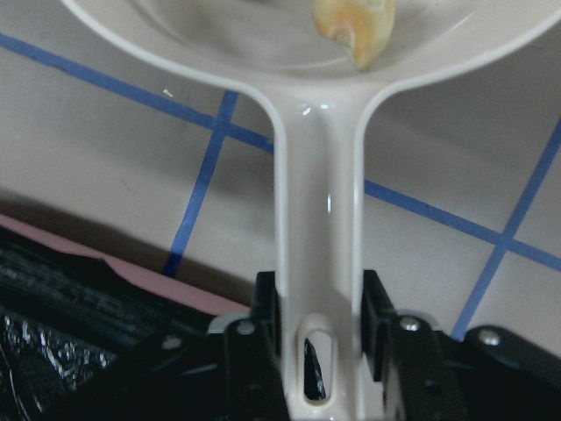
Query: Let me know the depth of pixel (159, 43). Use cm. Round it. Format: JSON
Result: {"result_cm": 16}
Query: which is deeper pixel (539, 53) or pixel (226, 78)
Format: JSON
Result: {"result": "pixel (539, 53)"}
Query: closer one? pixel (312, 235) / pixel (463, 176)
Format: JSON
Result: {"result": "pixel (312, 235)"}
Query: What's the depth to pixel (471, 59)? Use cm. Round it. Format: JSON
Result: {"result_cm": 14}
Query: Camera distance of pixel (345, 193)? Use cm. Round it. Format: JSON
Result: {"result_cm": 14}
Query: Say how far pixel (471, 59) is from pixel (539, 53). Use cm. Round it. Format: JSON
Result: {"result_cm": 14}
